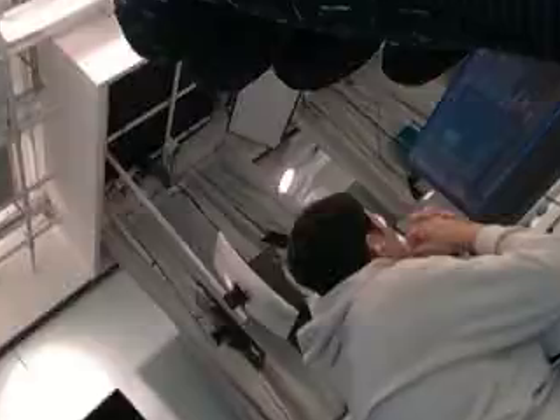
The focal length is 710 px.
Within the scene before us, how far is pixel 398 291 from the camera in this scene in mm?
1159

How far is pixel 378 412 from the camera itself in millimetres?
1130

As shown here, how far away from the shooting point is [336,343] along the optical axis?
1.230 metres

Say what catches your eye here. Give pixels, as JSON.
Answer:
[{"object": "blue-lit screen", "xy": [511, 132]}]

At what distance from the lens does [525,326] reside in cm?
111.7

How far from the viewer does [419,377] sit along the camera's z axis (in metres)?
1.112

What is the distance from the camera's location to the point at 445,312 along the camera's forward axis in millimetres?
1125

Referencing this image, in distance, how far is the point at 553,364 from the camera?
1.197m
